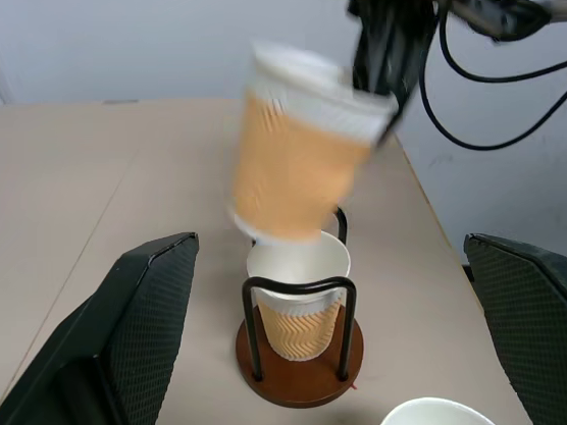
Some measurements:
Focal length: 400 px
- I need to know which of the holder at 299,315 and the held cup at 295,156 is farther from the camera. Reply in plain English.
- The holder, I'd say.
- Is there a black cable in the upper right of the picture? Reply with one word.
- Yes
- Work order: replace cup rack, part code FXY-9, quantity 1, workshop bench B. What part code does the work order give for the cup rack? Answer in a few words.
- Part code FXY-9
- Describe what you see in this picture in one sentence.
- A blurry white and tan cup is tilted above a similar cup sitting in a black-framed holder on a pale table, with dark gripper fingers at both sides and a white rounded object at the bottom edge.
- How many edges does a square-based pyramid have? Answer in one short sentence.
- A square-based pyramid has eight edges.
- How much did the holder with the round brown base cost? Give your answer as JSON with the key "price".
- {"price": "can't tell from the photo"}
